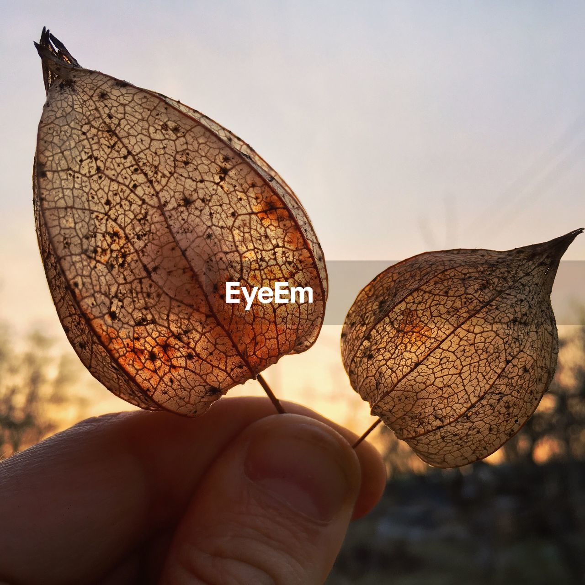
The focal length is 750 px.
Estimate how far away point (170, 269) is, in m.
0.087
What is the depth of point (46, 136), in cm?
8.8
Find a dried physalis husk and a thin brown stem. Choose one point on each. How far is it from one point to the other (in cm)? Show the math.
Dried physalis husk: at (165, 240), depth ≈ 8.7 cm
Thin brown stem: at (271, 395), depth ≈ 10.1 cm
Gap in the image plane ≈ 2.3 cm
Depth gap = 10.1 - 8.7 = 1.4 cm
Distance = √(gap in the image plane² + depth gap²) = √(2.3² + 1.4²) = 2.7 cm
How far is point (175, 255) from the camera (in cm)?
8.7
